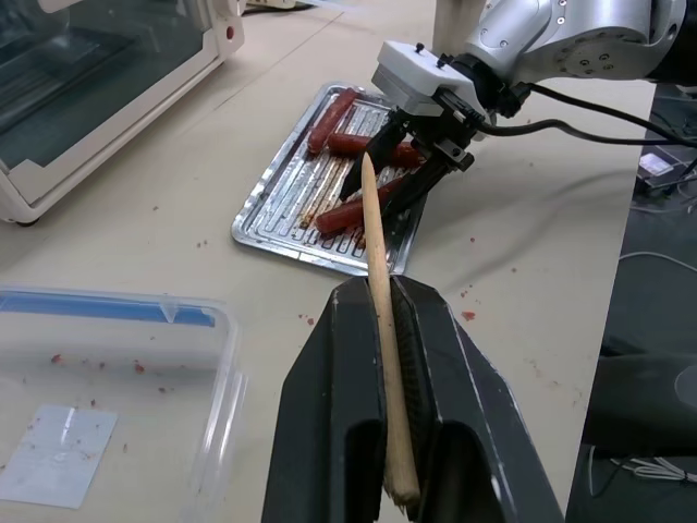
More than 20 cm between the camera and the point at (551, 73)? Yes.
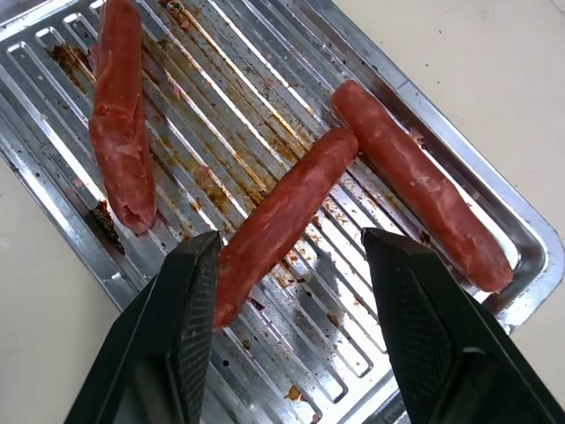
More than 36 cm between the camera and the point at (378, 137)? No.
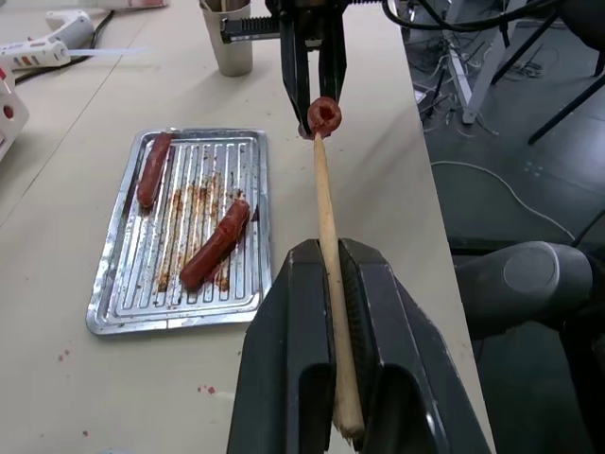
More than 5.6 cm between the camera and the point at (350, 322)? Yes.
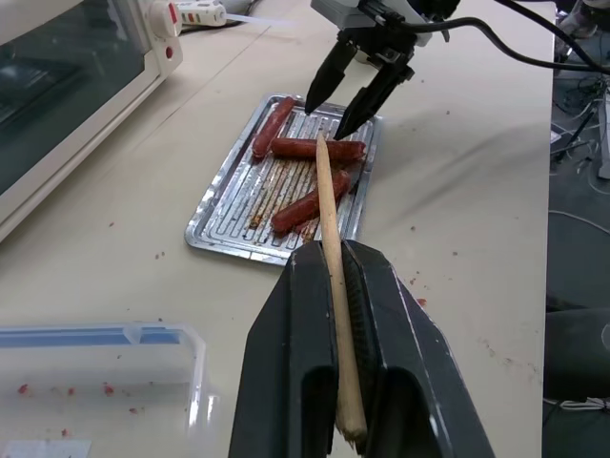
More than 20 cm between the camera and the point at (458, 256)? Yes.
